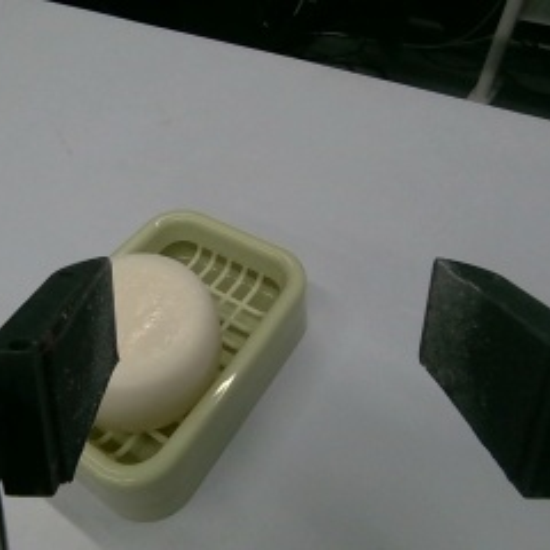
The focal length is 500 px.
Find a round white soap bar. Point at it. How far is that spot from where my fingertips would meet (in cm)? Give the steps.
Where the fingertips would meet: pixel (267, 303), depth ≈ 11.2 cm
Round white soap bar: pixel (166, 319), depth ≈ 17.8 cm
Ahead = object depth − fingertip depth = 17.8 − 11.2 = 6.6 cm
Right of the fingertips ≈ -3.1 cm
Down from the fingertips ≈ 1.0 cm
Distance = √(ahead² + right² + down²) = √(6.6² + (-3.1)² + 1.0²) = 7.4 cm
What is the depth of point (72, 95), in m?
0.390
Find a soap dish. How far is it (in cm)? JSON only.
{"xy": [143, 470], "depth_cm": 16.4}
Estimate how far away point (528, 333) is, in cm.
7.3
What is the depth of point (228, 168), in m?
0.316
